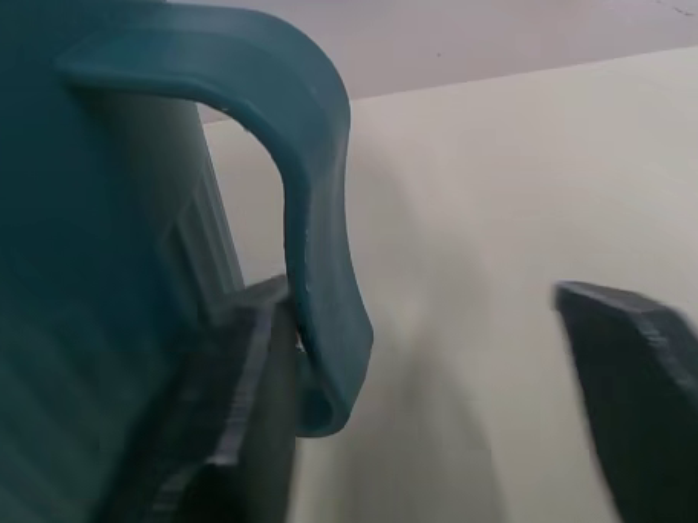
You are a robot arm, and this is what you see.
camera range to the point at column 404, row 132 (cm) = 19
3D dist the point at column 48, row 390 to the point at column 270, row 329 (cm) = 3
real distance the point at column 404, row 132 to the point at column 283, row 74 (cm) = 13
